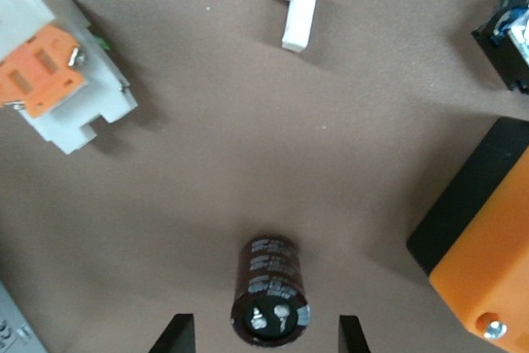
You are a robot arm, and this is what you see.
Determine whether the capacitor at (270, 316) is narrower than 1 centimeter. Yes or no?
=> no
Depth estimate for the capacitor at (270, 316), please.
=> 15.1 centimeters
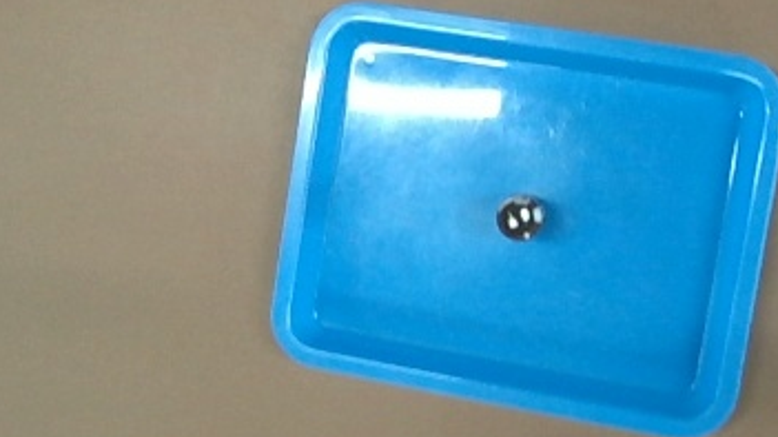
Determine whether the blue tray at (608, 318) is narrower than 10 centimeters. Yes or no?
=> no
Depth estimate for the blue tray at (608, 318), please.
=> 62.2 centimeters
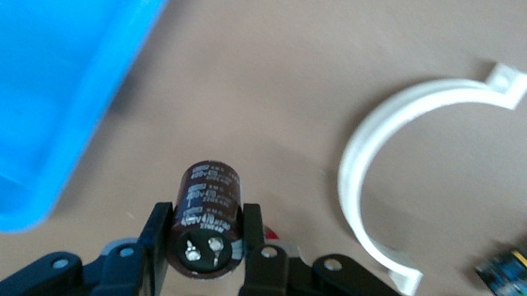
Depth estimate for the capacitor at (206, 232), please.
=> 13.2 centimeters
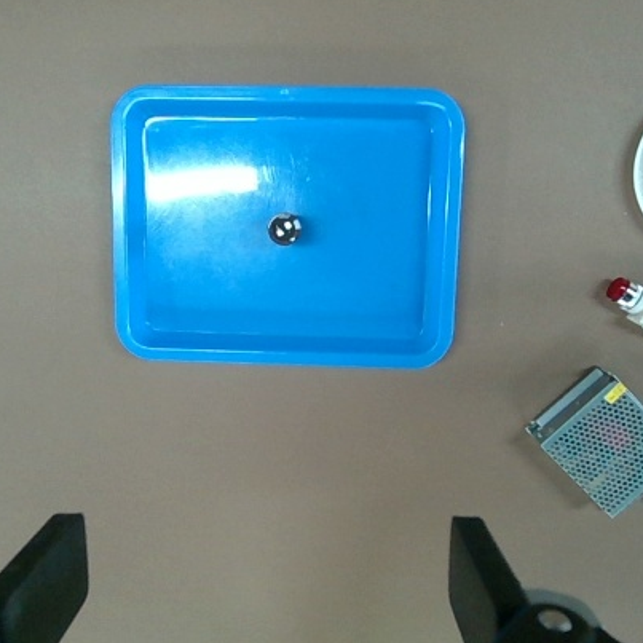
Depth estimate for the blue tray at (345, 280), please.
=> 62.9 centimeters
